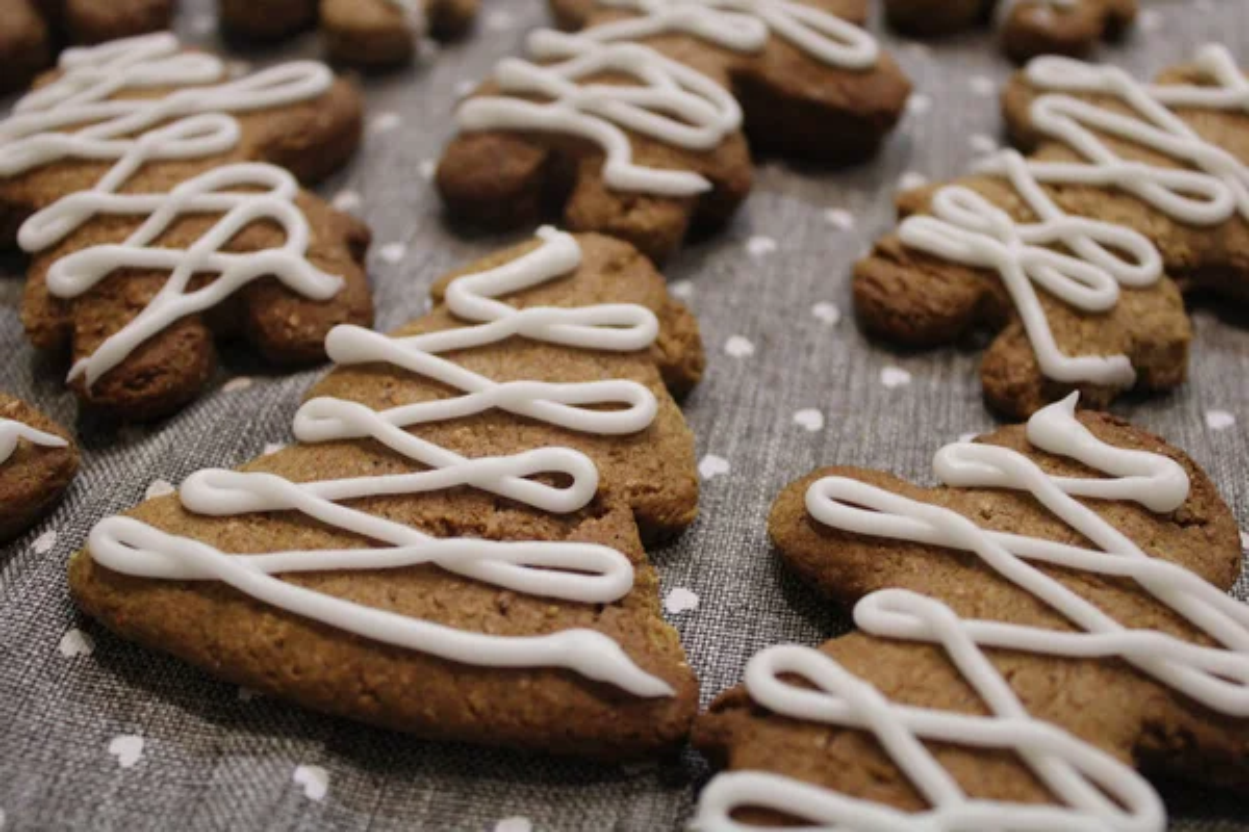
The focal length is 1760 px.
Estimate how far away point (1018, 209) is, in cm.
23.9
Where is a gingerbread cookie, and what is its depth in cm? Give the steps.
Pixel: (452, 523)
Edge pixels: (121, 635), (696, 379)
Span in the image = √((696 − 121)² + (635 − 379)²) = 629 px
True span ≈ 7.0 cm
Distance from the camera = focal length × true span ÷ span in the image = 1760 × 7.0 ÷ 629 = 19.6 cm
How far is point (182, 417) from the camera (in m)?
0.22
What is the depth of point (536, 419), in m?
0.21
